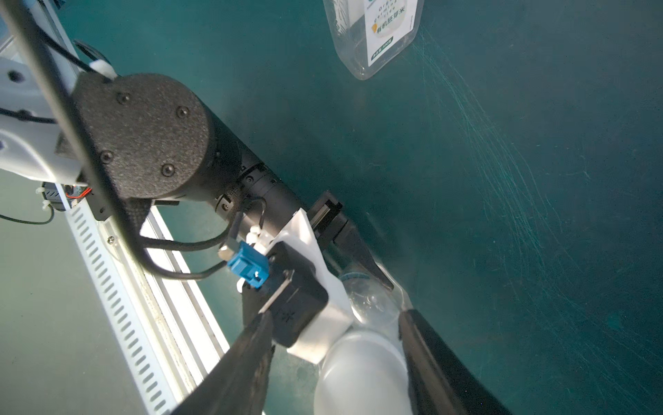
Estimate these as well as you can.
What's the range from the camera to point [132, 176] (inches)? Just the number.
4.5

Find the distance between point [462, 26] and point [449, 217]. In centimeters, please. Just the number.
20.7

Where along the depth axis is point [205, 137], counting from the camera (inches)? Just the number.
4.8

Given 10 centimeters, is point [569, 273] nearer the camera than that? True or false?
false

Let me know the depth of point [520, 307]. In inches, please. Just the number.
8.9

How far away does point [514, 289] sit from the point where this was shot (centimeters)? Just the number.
22.9

